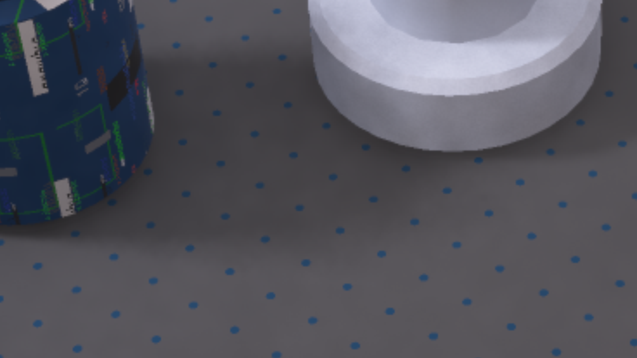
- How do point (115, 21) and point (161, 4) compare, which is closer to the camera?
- point (115, 21)
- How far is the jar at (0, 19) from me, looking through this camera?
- 687 mm
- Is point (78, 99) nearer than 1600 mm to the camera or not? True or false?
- true
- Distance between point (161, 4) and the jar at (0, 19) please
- 152 mm
